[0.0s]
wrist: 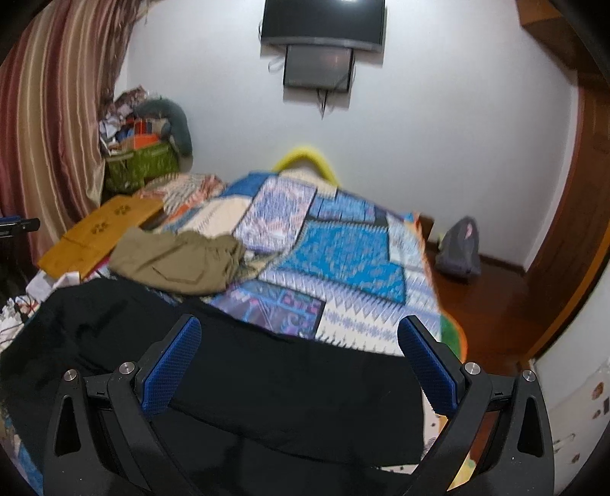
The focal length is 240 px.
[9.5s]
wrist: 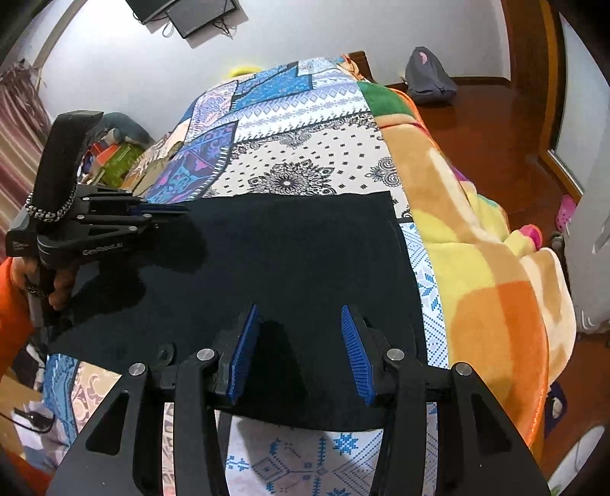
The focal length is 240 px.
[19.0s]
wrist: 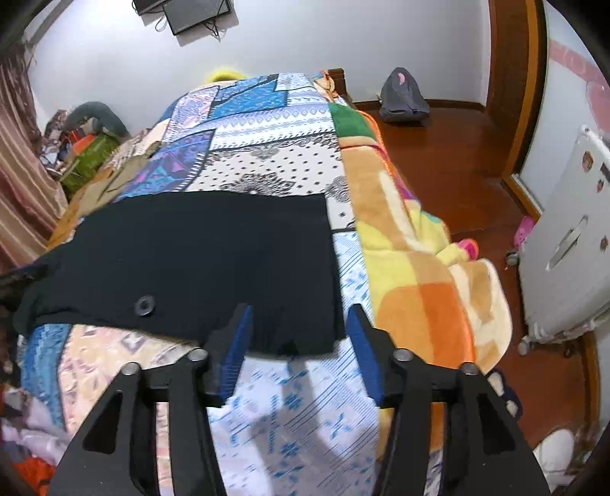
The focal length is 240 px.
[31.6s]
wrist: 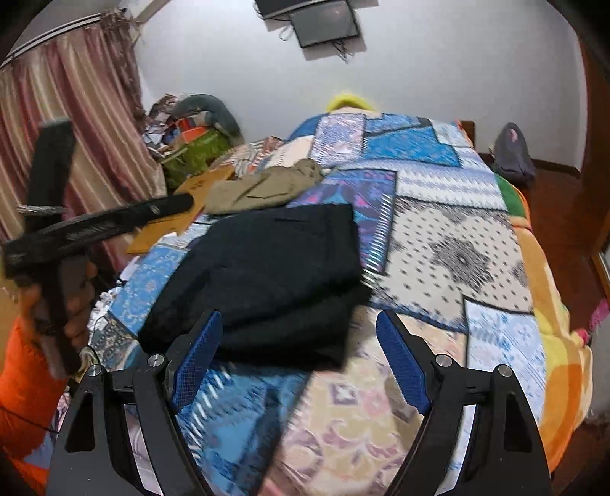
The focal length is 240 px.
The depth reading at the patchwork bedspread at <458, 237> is 299 millimetres.
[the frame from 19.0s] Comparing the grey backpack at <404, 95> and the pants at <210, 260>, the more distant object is the grey backpack.
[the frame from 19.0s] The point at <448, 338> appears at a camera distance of 150 millimetres.
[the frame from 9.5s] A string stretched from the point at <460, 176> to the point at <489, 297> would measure 181 millimetres.
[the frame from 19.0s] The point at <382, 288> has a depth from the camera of 186 millimetres.
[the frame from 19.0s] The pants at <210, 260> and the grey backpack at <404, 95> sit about 1597 millimetres from each other.
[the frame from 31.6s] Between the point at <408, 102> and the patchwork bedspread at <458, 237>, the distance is 1422 millimetres.
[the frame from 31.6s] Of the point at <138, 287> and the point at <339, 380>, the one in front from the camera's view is the point at <339, 380>.
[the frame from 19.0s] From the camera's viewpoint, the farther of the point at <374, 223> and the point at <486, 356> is the point at <374, 223>.
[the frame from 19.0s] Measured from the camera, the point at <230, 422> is 123 millimetres away.
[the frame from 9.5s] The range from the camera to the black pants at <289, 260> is 169 millimetres.
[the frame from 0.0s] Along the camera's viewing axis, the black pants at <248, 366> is 263 millimetres out.
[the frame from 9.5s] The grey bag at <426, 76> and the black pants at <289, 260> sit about 1565 millimetres from each other.
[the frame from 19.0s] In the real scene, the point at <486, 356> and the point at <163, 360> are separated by 279 millimetres, point to point.
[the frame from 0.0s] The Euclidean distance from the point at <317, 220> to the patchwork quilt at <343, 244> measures 137 millimetres.
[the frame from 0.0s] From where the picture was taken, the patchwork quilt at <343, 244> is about 557 millimetres away.
